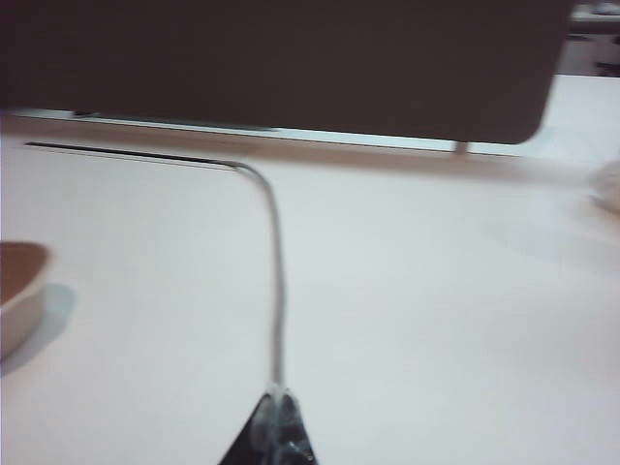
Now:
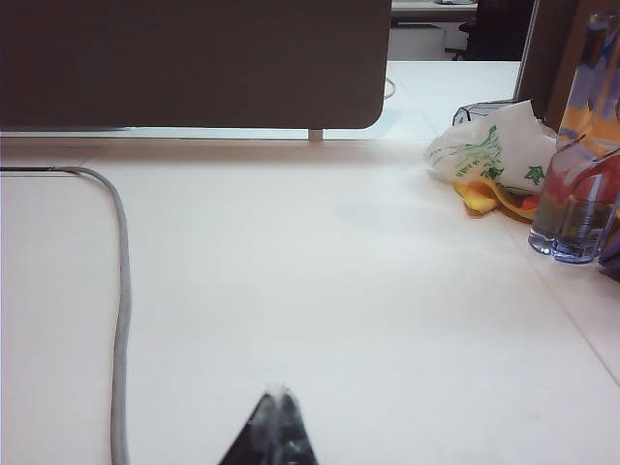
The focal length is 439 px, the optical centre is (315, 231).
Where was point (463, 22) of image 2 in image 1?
[616, 35]
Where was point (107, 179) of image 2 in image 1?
[264, 175]
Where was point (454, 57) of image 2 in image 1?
[603, 72]
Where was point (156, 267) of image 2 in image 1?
[308, 263]
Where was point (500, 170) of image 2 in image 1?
out of view
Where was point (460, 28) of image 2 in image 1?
[613, 41]
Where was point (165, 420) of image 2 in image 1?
[324, 413]
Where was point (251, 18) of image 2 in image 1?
[413, 28]
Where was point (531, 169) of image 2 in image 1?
out of view
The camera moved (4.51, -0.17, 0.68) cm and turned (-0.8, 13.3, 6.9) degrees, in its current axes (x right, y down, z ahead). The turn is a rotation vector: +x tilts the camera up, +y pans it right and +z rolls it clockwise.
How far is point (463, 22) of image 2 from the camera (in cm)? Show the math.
Match in image 1: (616, 35)
Lens distortion: small
Corrected for the turn = (616, 35) rotated by (0.8, -13.3, -6.9) degrees = (464, 24)
Parallax in y = 24 − 22 = 2 px, too small to triangulate
Estimated depth ≈ 312.3 cm
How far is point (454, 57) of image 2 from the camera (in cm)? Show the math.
Match in image 1: (603, 72)
Lens distortion: small
Corrected for the turn = (603, 72) rotated by (0.8, -13.3, -6.9) degrees = (457, 58)
Parallax in x = 457 − 454 = 3 px, too small to triangulate
Estimated depth ≈ 330.2 cm
